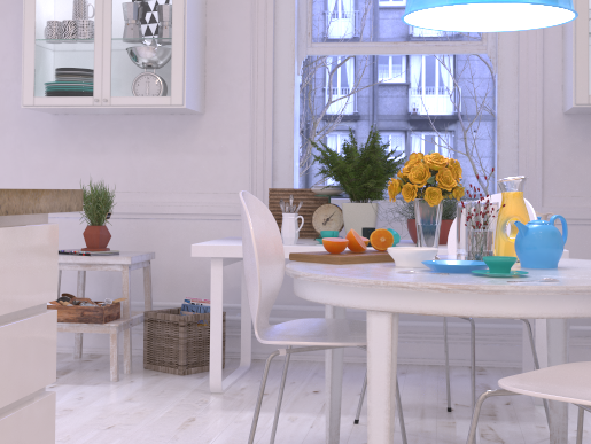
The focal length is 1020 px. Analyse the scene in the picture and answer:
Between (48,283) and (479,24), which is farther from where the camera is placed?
(479,24)

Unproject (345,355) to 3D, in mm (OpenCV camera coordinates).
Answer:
(251, 658, 5100)

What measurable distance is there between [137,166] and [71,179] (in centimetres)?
36

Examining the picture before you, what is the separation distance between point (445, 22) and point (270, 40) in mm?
1764

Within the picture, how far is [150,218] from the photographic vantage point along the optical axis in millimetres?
5267

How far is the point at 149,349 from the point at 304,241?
0.94 metres

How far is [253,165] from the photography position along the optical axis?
517cm

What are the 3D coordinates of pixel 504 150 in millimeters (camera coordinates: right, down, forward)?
(1037, -354, 5034)

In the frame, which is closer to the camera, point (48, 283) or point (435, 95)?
point (48, 283)

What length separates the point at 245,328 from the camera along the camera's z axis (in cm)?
488

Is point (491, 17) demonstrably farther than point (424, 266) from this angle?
Yes

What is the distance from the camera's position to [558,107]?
195 inches

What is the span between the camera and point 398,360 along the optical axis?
5.03 m

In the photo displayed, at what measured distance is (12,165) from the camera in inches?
211

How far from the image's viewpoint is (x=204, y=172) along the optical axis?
5219 millimetres

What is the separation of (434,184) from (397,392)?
0.65 m

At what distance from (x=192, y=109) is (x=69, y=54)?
65 cm

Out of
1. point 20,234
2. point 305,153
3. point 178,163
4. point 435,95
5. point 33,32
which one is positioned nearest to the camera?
point 20,234

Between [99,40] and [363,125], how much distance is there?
3.87m

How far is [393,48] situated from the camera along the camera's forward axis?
17.0ft

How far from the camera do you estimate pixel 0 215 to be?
170 centimetres

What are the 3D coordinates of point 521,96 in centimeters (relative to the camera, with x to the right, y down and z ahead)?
(111, -62, 498)

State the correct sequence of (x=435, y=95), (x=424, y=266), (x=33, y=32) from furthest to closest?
(x=435, y=95)
(x=33, y=32)
(x=424, y=266)
